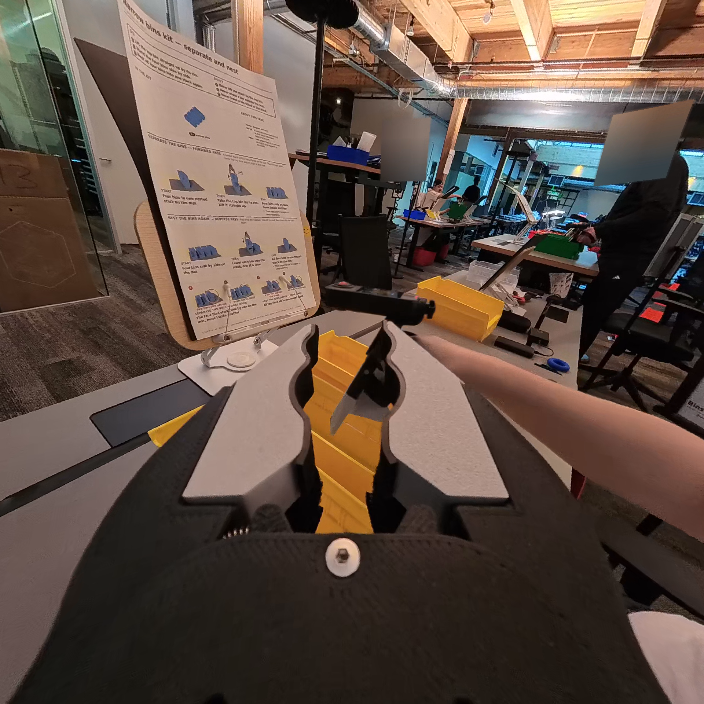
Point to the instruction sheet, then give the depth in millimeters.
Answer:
(221, 183), 493 millimeters

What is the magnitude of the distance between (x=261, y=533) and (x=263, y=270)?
22.48 inches

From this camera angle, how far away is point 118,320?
2107 mm

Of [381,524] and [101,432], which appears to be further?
[101,432]

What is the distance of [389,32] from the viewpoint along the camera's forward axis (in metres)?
3.800

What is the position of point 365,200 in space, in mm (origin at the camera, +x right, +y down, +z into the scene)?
(177, -2066, 4016)

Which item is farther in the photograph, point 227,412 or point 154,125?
point 154,125

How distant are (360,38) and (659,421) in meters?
6.445

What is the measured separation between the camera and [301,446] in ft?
0.244

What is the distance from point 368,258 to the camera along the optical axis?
139.8 cm

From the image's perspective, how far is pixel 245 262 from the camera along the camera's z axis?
0.539 meters

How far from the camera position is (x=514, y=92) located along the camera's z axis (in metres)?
4.795

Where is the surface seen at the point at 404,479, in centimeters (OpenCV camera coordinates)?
(1.2, 3.0, 7.0)

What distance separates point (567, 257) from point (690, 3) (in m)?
4.600

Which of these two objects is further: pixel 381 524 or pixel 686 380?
pixel 686 380

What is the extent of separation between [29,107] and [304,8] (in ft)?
9.343

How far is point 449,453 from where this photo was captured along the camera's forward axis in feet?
0.237

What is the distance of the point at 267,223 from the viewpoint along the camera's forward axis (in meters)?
0.567
